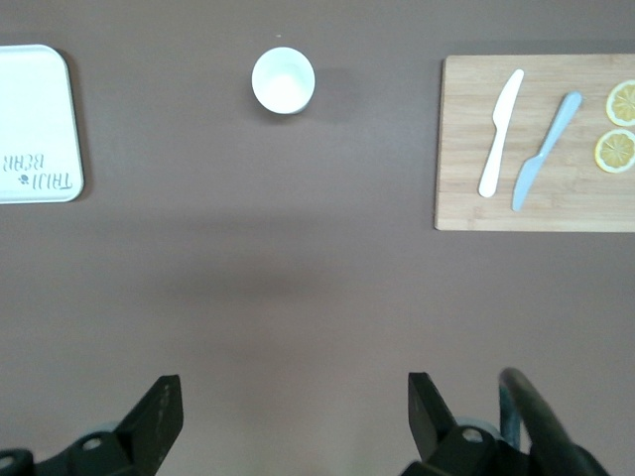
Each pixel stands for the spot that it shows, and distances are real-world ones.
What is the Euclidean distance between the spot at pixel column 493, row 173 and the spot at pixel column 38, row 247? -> 69.7 cm
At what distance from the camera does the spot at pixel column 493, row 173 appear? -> 53.3 cm
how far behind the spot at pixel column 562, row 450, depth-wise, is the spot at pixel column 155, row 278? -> 50.9 cm
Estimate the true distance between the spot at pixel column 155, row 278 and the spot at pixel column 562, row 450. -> 59.9 cm
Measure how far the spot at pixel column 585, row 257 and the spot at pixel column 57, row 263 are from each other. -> 81.2 cm
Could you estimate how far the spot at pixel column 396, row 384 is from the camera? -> 61.5 cm
